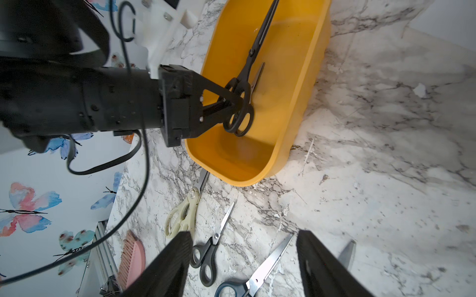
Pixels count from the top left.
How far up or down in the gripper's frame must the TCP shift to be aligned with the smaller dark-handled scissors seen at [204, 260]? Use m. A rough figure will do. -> Down by 0.19 m.
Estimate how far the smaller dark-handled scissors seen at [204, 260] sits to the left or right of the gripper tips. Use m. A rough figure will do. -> Left by 0.06 m.
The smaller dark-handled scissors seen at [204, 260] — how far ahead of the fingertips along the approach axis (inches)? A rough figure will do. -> 4 in.
